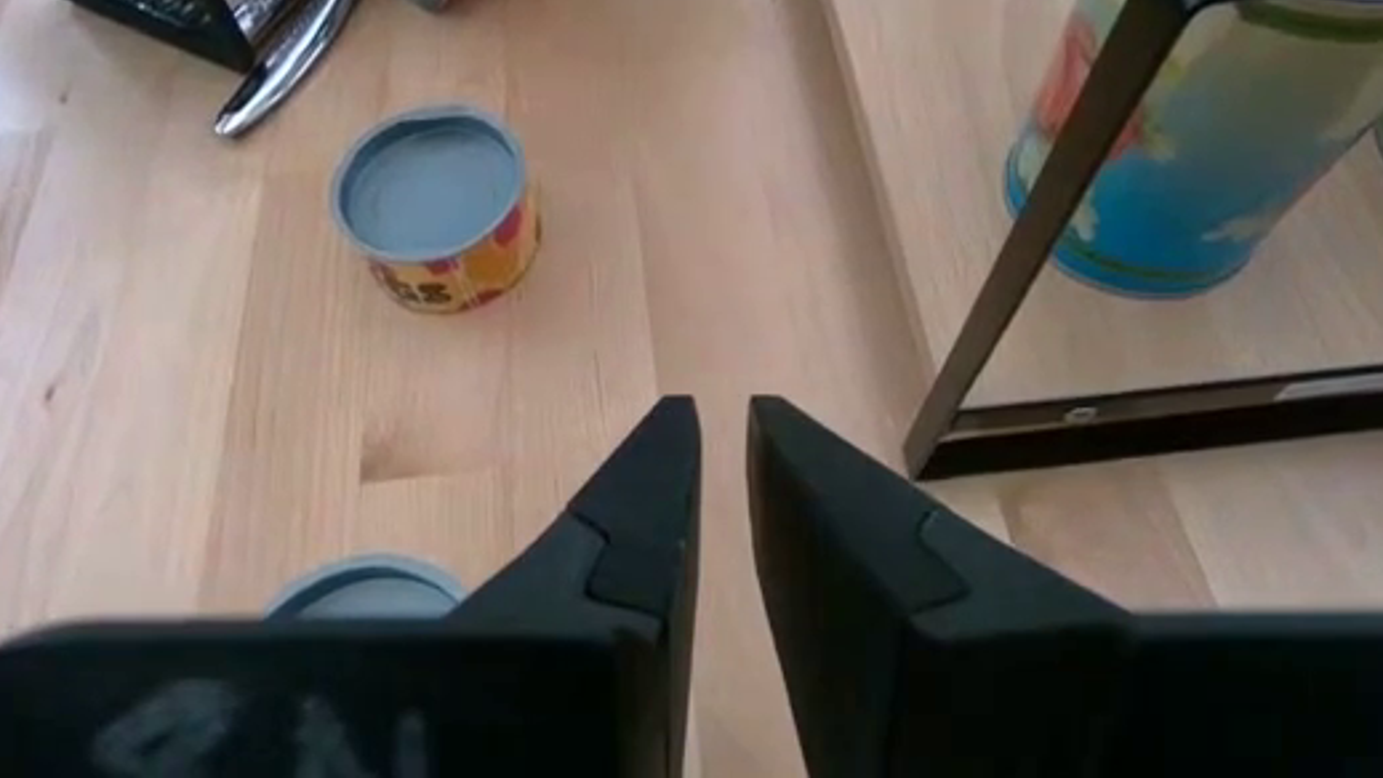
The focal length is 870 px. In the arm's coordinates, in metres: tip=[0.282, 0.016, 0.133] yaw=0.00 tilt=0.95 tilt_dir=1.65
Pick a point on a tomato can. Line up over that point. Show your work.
Tomato can: at (430, 182)
Going straight down, the gripper lands at: (747, 671)
Gap right in the picture: about -0.097 m
Gap up in the picture: about 0.148 m
Picture right, in the arm's axes = (cos(yaw), sin(yaw)) = (cos(0.00), sin(0.00)) = (1.000, 0.000)
Picture up, in the arm's axes = (-sin(yaw), cos(yaw)) = (0.000, 1.000)
Move = gap right * picture right + gap up * picture up = -0.097 * (1.000, 0.000) + 0.148 * (0.000, 1.000) = (-0.097, 0.148) m
Target = tip + move = (0.282, 0.016) + (-0.097, 0.148) = (0.185, 0.164) m
Distance to move = sqrt((-0.097)^2 + 0.148^2) = 0.177 m
Lined up already (within 0.02 m)? 0.177 >= 0.02, so no
